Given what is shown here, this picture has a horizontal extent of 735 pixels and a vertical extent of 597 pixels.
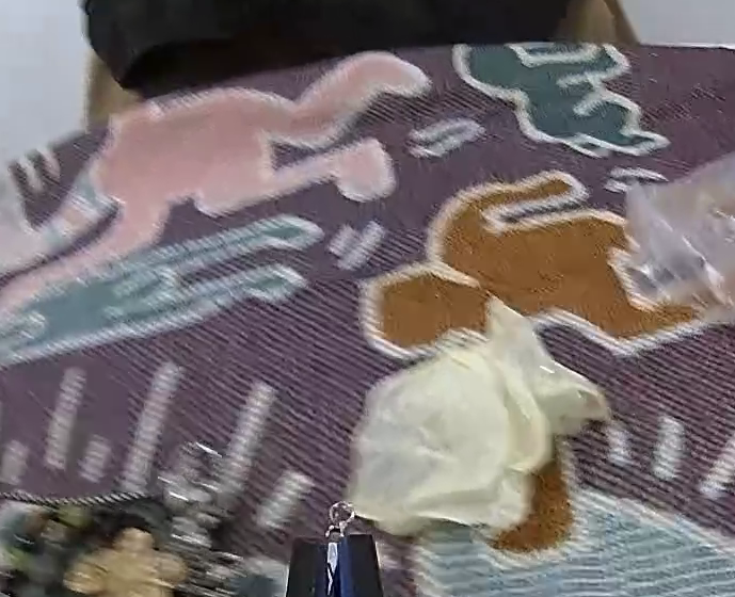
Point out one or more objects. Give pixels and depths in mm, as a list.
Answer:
- crumpled pale pouch [477,436]: 175 mm
- pale carved pendant [104,596]: 176 mm

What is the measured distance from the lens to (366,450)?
20.0cm

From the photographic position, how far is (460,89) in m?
0.372

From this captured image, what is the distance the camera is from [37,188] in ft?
1.341

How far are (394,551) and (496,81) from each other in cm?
28.6

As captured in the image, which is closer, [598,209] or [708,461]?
[708,461]

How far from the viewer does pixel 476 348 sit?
191 mm

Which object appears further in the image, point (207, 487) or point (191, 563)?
point (207, 487)

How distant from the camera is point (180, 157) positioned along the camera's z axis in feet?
1.278

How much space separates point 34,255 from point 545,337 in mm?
304

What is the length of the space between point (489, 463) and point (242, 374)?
0.115m

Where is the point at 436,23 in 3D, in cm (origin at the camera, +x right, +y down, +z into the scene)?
(5.8, -22.7, 50.7)

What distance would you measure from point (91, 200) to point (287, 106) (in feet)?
0.459

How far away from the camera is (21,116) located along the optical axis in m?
1.588

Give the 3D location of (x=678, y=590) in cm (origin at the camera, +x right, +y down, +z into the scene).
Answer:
(8.7, 7.6, 15.3)

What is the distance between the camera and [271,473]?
0.697 feet

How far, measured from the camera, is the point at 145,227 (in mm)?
359

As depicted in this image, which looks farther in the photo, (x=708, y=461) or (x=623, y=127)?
(x=623, y=127)
